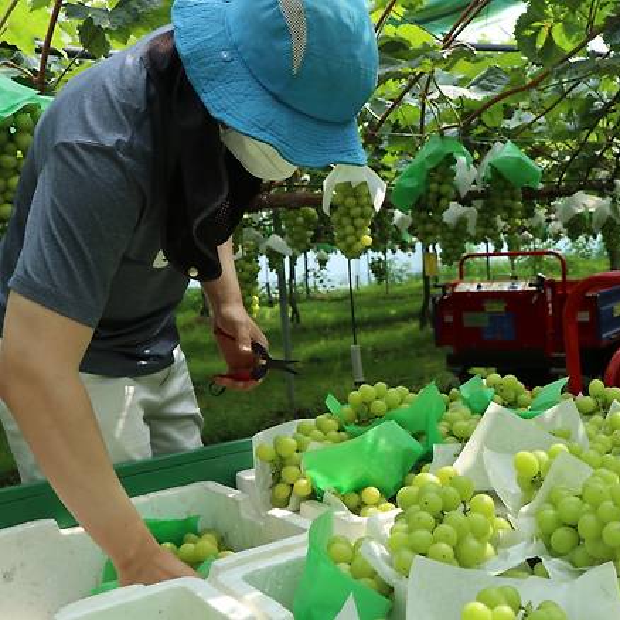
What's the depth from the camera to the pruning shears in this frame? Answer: 1.97 meters
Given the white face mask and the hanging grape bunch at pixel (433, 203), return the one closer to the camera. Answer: the white face mask
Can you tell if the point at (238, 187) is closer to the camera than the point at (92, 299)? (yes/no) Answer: no
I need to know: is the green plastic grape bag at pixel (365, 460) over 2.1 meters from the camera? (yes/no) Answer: no
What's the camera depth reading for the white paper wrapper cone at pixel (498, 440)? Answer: 1.65 meters
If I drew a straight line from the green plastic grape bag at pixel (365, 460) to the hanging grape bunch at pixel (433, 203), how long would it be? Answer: 1.81 meters
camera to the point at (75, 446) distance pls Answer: 1.42 meters
